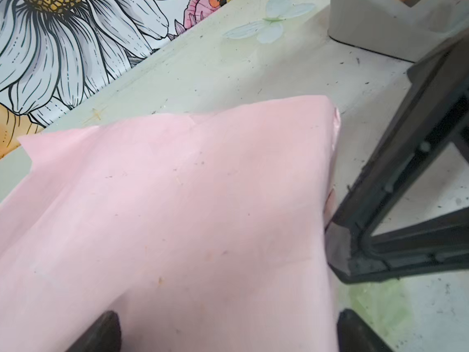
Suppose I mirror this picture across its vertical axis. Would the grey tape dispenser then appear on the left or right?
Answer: left
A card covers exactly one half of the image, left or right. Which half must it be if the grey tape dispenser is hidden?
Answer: right
